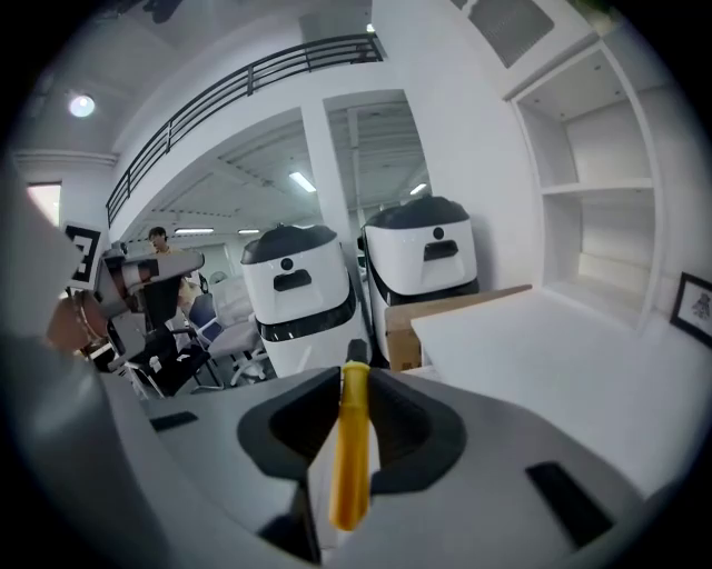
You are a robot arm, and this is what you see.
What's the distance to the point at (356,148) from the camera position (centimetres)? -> 220.6cm
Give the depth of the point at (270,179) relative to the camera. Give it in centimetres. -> 276.7cm
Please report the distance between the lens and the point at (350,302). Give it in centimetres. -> 83.5cm
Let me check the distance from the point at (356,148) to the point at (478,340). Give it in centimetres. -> 300.8cm
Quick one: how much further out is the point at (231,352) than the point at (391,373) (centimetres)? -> 98.6cm
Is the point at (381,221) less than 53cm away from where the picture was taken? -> no
